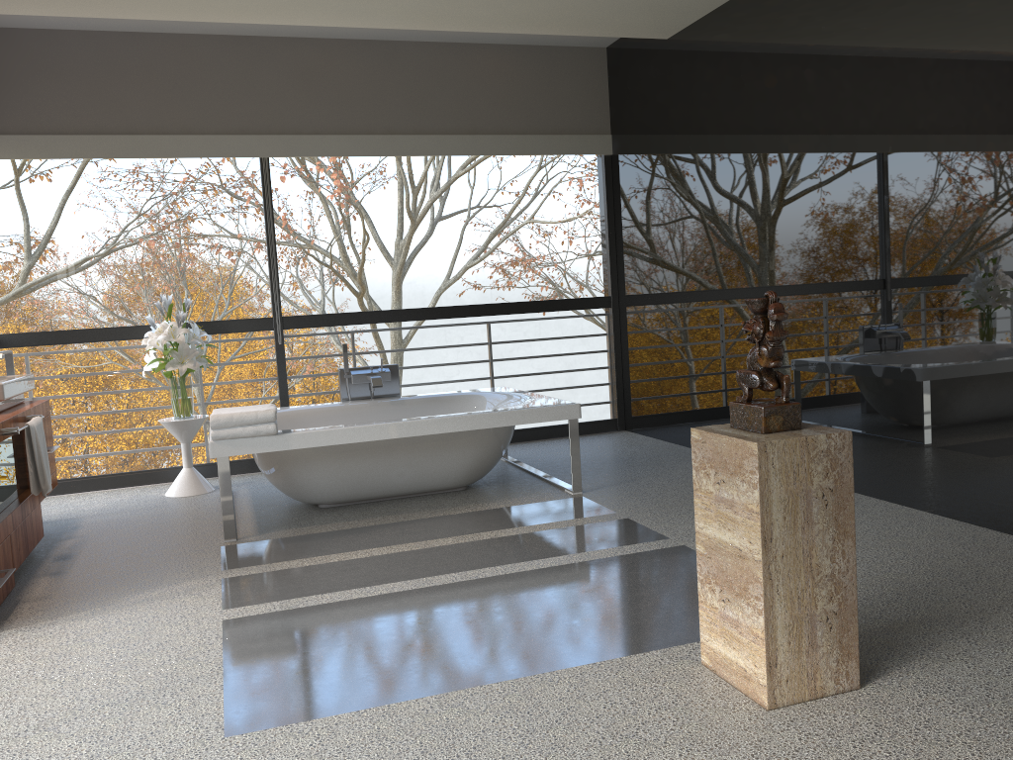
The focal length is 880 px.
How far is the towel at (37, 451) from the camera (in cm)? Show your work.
Edge pixels: (36, 415), (45, 496)
Real size: about 38.1 cm
Size in the image = sqrt((45 - 36)^2 + (496 - 415)^2) = 81 px
Distance from the camera = focal length * real size / size in the image = 880 * 38.1 / 81 = 413.9 cm
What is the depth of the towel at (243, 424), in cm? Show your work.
Edge pixels: (209, 425), (276, 419)
Real size: about 33.9 cm
Size in the image = sqrt((276 - 209)^2 + (425 - 419)^2) = 67 px
Distance from the camera = focal length * real size / size in the image = 880 * 33.9 / 67 = 445.3 cm
